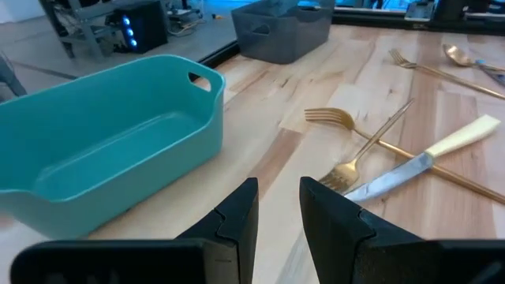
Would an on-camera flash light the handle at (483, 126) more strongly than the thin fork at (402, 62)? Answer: yes
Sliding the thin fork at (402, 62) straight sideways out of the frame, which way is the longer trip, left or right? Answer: left
